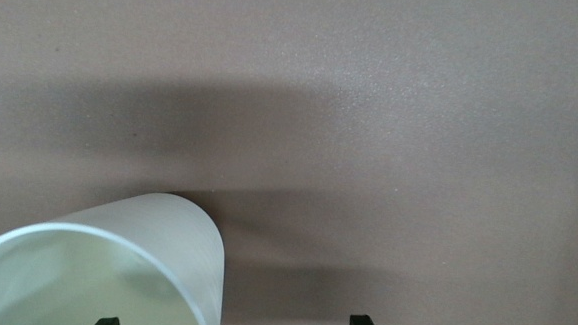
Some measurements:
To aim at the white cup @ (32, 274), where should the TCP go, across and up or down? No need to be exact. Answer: 3 inches to the left and 1 inch up
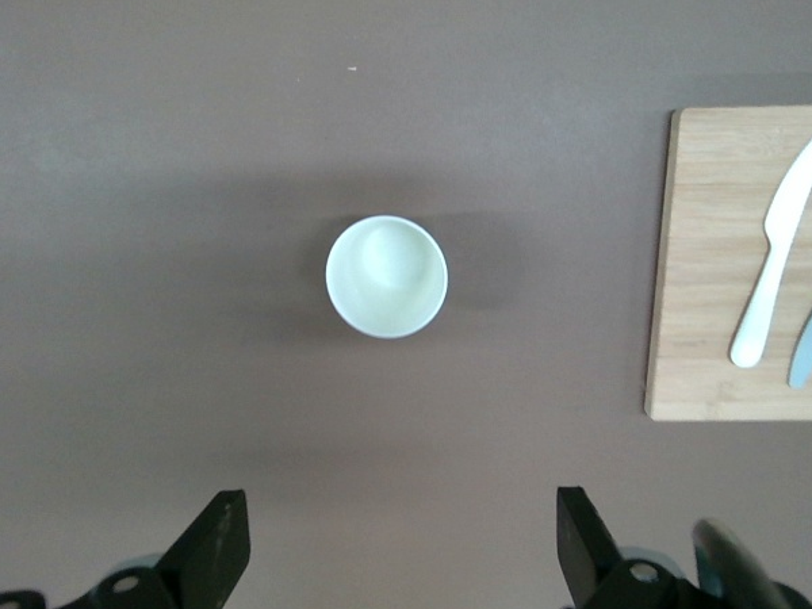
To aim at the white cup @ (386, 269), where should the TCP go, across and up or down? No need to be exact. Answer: 1 inch to the left and 2 inches up
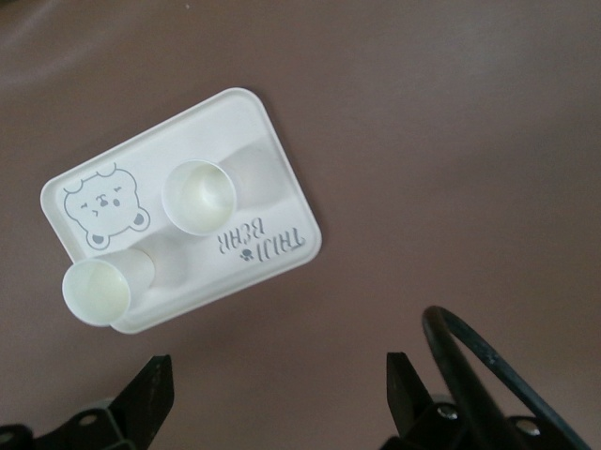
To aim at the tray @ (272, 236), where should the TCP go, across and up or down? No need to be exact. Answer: 1 inch to the left and 1 inch up
